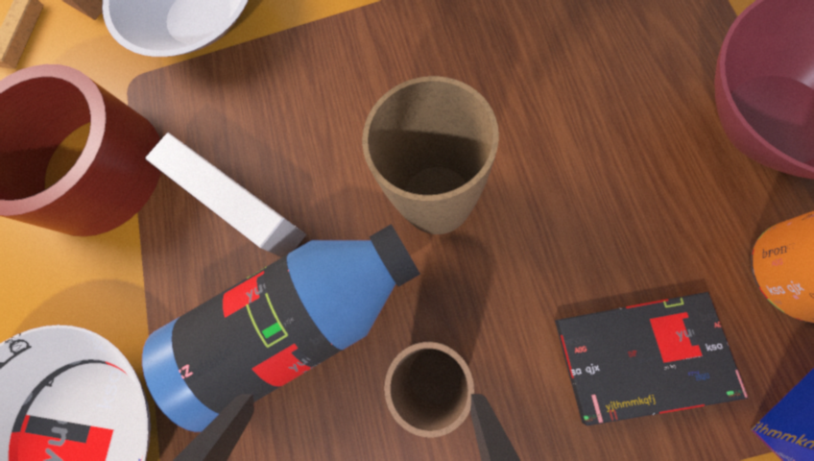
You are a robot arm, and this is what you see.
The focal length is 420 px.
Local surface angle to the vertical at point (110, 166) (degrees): 0
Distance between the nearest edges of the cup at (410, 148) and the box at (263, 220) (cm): 6
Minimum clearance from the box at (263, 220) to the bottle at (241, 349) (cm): 1
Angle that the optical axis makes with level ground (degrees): 74
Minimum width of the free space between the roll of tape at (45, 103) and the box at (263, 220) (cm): 2
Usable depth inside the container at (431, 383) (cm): 6
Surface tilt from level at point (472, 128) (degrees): 87
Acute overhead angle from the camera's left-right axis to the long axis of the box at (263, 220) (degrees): 36
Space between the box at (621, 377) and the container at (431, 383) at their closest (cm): 5
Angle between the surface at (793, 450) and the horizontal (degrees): 90
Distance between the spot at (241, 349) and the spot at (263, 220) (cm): 7
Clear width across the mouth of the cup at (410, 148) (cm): 5
